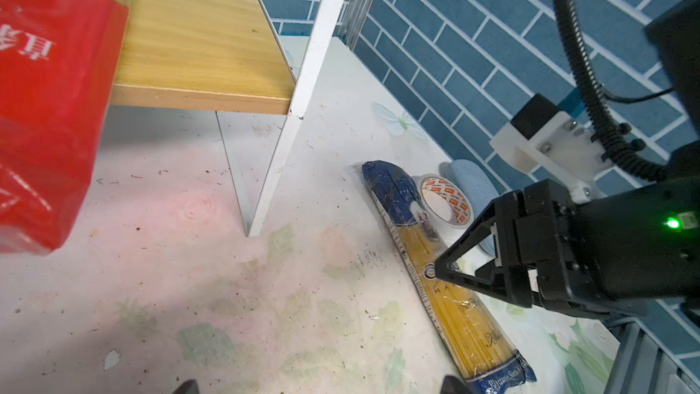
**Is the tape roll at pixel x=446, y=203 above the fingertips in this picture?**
yes

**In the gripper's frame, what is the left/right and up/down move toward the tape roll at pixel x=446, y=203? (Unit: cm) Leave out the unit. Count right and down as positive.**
18.6, 9.2

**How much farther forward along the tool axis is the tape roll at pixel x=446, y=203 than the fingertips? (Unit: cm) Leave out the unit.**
32.7

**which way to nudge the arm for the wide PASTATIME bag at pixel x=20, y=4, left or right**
left

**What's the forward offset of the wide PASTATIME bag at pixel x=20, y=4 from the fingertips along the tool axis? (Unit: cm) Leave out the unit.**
7.2

